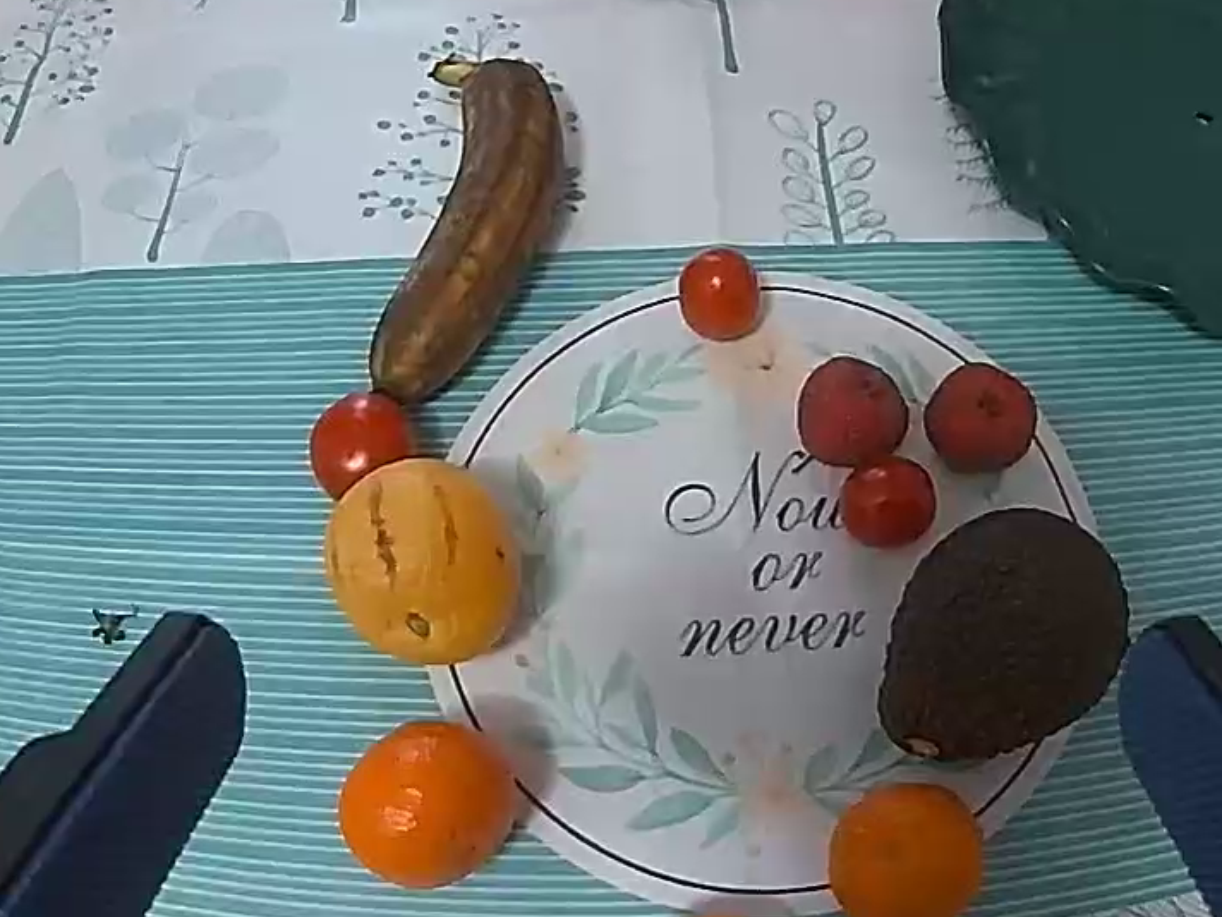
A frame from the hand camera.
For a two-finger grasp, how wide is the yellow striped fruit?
0.054 m

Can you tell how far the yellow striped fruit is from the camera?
0.253 m

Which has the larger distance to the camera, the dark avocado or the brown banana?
The brown banana

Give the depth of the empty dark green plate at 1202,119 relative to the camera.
0.399 m

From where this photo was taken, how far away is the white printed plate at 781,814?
0.264 m

